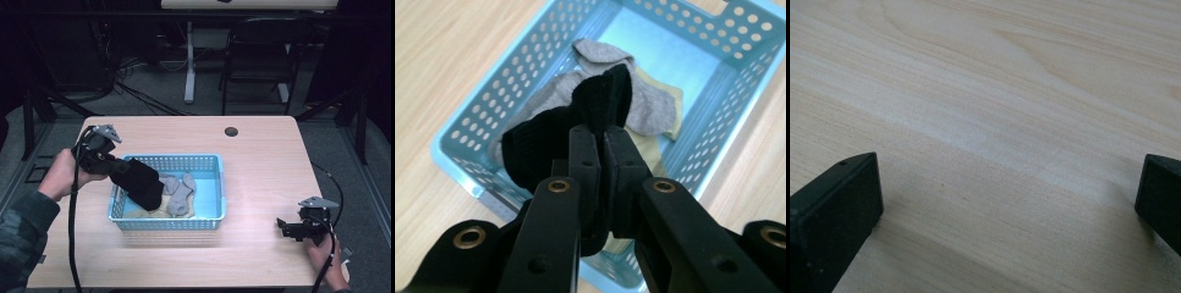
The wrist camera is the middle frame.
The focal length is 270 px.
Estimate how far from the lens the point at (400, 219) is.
28.7 cm
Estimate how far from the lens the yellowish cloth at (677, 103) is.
31.0 cm
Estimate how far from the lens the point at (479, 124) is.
26.2 cm
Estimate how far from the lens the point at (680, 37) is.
33.5 cm
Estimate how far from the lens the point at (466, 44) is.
33.8 cm
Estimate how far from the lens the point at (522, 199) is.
26.8 cm
